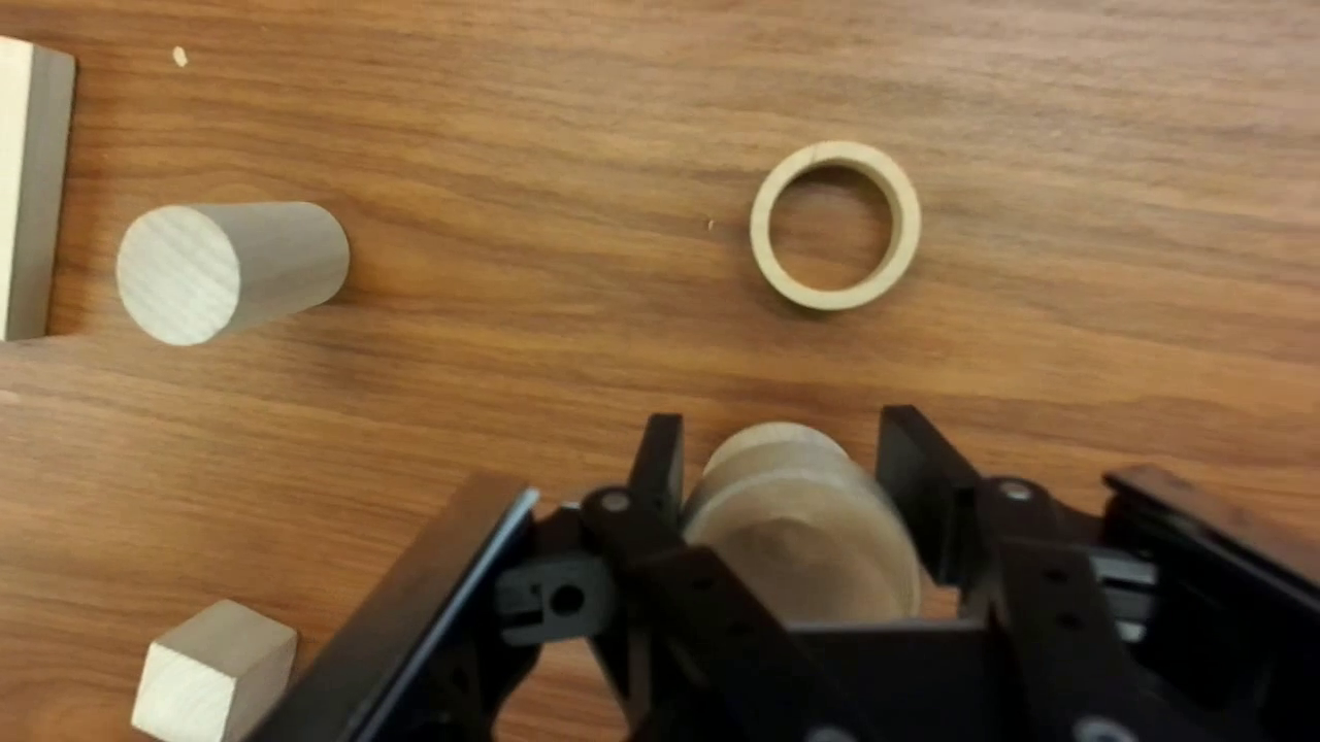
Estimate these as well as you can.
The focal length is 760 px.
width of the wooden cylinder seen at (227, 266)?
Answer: Approx. 3.1 centimetres.
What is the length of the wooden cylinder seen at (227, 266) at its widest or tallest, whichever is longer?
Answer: Approx. 6.2 centimetres.
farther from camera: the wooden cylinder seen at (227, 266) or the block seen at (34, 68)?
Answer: The block.
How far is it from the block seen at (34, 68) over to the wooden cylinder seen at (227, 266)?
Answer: Approx. 12.6 centimetres.
